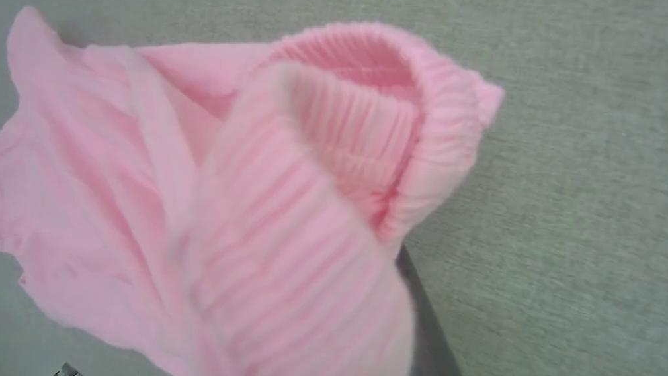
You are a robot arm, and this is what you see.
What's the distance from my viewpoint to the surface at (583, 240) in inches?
Maybe 4.0 in.
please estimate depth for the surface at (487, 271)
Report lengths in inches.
4.4 in from the camera.
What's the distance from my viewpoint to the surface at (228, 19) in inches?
Looks like 6.7 in.
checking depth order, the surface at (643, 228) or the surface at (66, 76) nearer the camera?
Closer: the surface at (643, 228)
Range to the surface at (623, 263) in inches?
3.8 in from the camera.
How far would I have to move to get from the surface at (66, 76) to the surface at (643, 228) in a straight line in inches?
Best guess: 10.6 in.
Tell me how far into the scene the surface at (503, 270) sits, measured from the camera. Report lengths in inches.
Estimated at 4.3 in.
